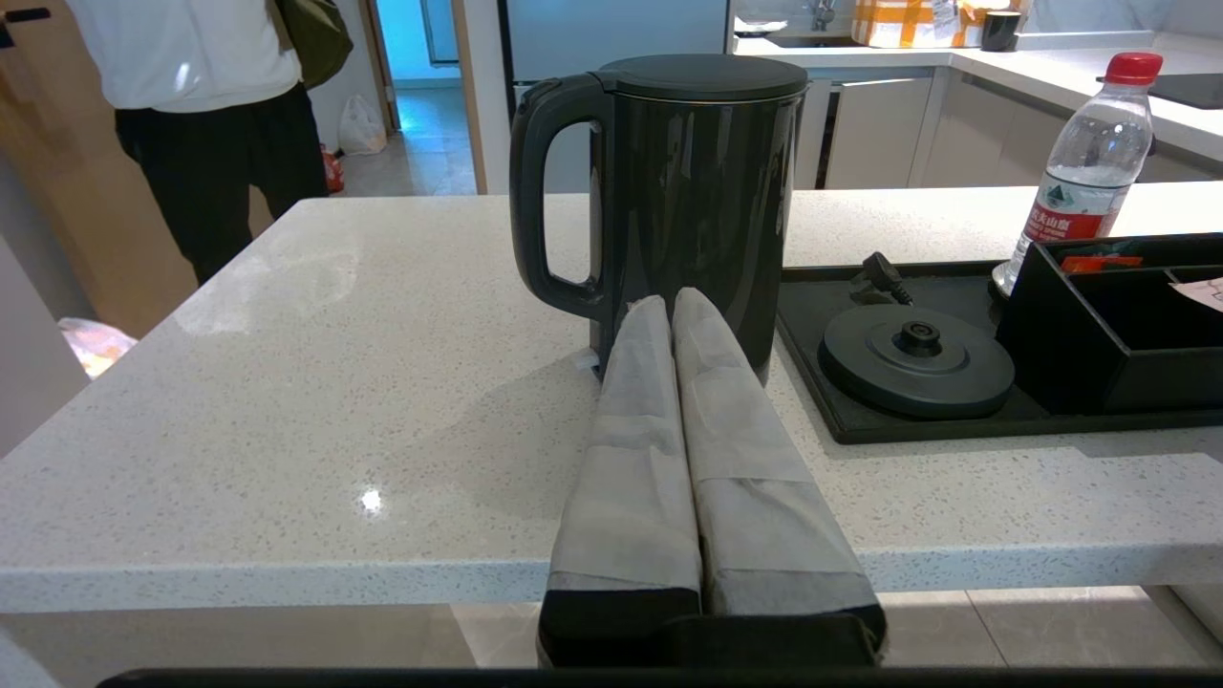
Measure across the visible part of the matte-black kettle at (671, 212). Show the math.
Physical size: about 17.2 cm
Endpoints: (509, 212), (787, 212)
Size in pixels = 787 - 509 = 278 px
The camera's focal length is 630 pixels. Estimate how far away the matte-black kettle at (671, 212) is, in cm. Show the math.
Depth = focal length * physical size / size in pixels = 630 * 17.2 / 278 = 39.0 cm
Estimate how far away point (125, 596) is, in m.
0.37
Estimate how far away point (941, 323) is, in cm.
53.0
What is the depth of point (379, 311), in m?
0.60
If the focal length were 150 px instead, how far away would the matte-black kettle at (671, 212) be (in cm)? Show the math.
Depth = focal length * physical size / size in pixels = 150 * 17.2 / 278 = 9.3 cm
